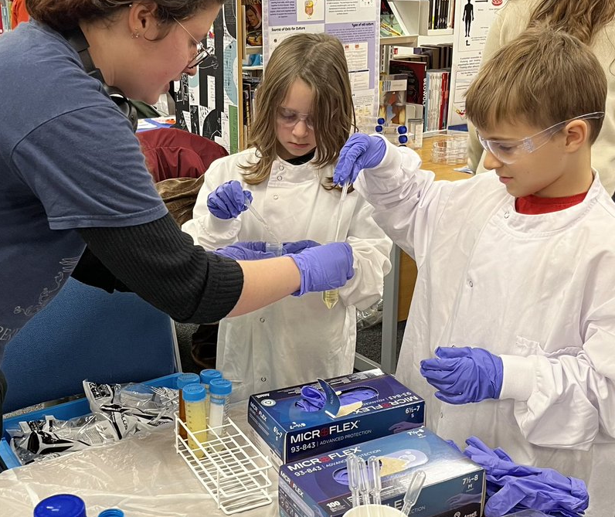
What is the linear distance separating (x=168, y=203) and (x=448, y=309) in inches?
59.9

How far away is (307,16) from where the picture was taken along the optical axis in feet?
9.74

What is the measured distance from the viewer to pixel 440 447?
3.83 feet

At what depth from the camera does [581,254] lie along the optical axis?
53.5 inches

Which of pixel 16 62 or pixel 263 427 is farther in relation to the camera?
pixel 263 427

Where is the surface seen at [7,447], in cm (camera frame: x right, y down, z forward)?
(-64, 40, 164)

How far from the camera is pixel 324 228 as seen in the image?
1.98m

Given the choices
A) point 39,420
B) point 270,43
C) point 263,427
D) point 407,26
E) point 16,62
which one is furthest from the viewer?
point 407,26

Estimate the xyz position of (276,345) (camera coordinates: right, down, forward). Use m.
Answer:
(-0.08, 0.23, 2.04)

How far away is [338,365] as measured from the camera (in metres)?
2.05

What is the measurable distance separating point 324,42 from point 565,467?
1.14 meters

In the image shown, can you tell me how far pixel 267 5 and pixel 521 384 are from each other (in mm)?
2016

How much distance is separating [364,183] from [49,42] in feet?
2.81

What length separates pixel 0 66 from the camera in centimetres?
100

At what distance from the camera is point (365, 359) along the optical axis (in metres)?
3.04

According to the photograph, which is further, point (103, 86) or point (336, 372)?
point (336, 372)

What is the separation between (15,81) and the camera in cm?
99

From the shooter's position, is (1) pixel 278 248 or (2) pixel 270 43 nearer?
(1) pixel 278 248

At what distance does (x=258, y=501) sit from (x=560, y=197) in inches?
30.1

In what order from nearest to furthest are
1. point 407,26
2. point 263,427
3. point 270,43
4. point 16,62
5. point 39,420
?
point 16,62 → point 263,427 → point 39,420 → point 270,43 → point 407,26

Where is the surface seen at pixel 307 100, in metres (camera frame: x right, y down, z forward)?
(0.00, -0.39, 1.88)

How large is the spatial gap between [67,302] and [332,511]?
106 centimetres

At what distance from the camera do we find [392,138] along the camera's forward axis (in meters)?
3.63
